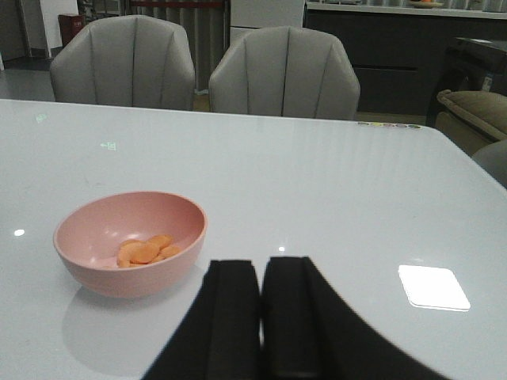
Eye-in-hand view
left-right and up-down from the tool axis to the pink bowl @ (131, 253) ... Left: 122 millimetres; down: 129 millimetres.
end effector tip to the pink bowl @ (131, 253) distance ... 293 millimetres.
